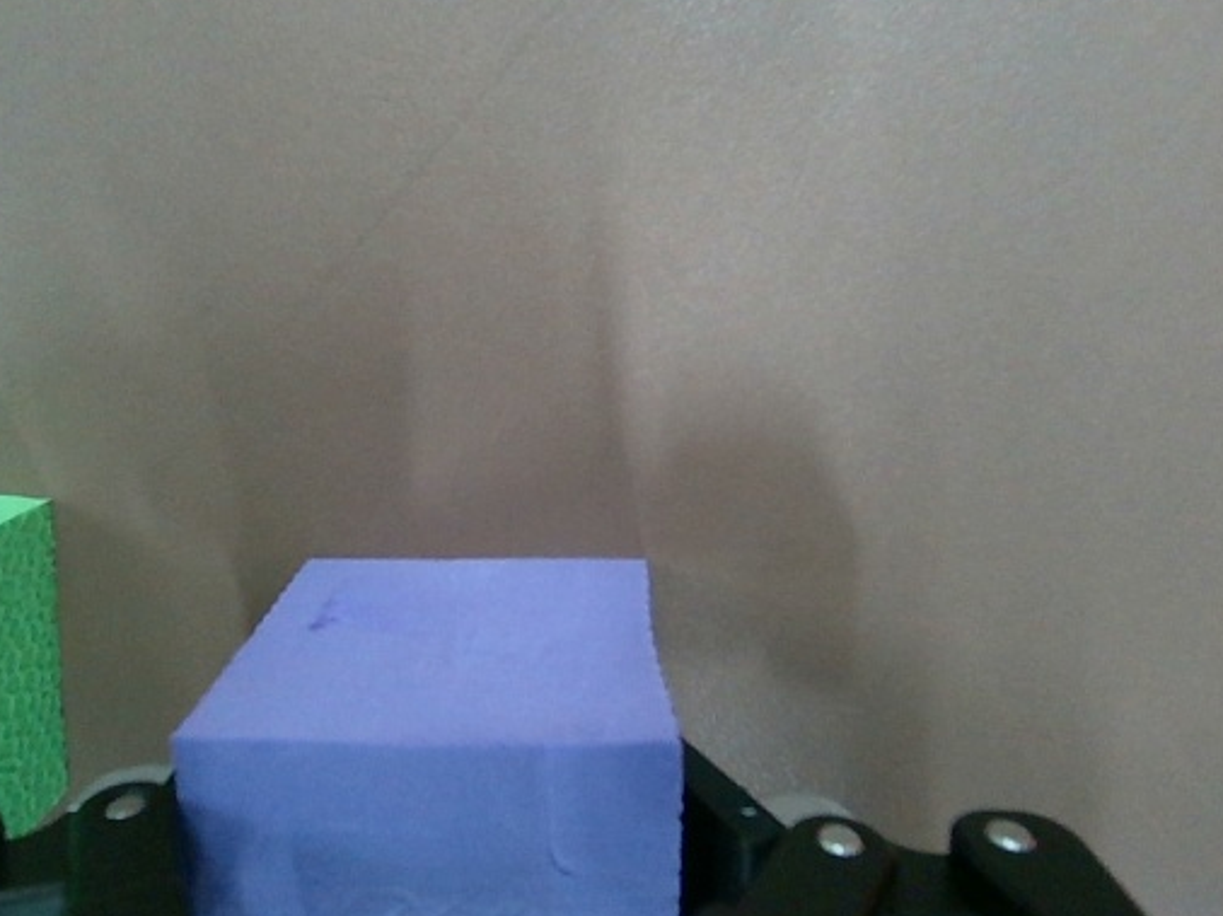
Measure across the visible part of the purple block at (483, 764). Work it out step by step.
Actual size ≈ 5.8 cm
Opposite edges: (177, 764), (680, 764)
Apparent size = 680 - 177 = 503 px
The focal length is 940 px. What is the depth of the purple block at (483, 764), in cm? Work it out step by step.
Distance from the camera = focal length * actual size / apparent size = 940 * 5.8 / 503 = 10.8 cm
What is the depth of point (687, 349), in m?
0.154
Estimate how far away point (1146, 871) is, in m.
0.160
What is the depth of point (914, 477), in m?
0.153
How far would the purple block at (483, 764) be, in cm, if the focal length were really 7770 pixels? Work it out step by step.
Distance from the camera = focal length * actual size / apparent size = 7770 * 5.8 / 503 = 89.6 cm
